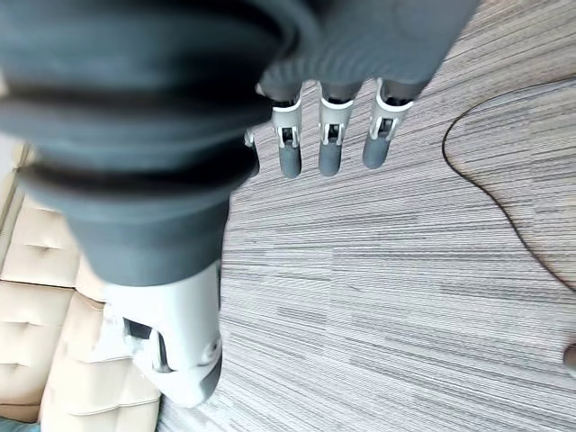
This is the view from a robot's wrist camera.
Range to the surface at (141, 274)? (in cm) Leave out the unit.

6.6

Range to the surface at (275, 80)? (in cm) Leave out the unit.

6.2

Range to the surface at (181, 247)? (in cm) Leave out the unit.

6.2

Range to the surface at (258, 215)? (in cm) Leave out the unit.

116.4

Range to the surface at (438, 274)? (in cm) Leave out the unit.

66.1

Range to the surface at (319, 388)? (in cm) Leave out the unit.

81.2

